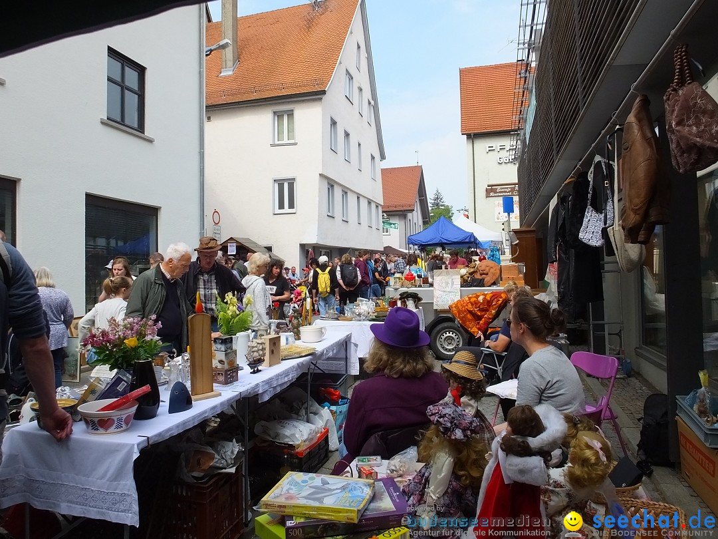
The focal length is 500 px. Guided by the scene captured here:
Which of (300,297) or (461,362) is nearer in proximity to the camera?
(461,362)

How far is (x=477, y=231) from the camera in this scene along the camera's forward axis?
20016 millimetres

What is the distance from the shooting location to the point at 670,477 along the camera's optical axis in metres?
4.04

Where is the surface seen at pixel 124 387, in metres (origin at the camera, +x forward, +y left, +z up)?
(2.69, 1.27, -0.64)

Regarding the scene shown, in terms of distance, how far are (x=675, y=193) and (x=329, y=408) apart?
3645mm

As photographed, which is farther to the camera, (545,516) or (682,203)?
(682,203)

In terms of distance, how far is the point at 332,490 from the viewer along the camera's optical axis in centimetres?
231

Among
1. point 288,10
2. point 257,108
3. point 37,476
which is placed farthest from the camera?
point 288,10

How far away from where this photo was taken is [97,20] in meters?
0.94

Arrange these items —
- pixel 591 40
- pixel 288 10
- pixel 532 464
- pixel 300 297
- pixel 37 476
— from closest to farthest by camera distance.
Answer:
pixel 532 464 → pixel 37 476 → pixel 591 40 → pixel 300 297 → pixel 288 10

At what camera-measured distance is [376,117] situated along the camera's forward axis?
2886cm

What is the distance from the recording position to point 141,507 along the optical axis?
306 centimetres

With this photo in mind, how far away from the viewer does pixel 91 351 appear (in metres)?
3.03

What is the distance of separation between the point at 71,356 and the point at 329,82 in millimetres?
16577

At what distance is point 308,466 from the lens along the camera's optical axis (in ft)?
13.6

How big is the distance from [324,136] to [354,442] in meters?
17.8

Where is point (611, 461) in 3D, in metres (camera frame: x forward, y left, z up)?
(2.17, -1.10, -0.83)

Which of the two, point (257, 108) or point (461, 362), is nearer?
point (461, 362)

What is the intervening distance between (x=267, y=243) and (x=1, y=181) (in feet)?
41.4

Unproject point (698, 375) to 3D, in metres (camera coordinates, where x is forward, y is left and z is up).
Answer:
(4.06, -2.77, -0.87)

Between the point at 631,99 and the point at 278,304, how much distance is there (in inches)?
244

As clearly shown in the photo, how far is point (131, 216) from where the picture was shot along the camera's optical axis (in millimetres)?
9750

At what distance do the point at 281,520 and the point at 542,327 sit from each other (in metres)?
1.93
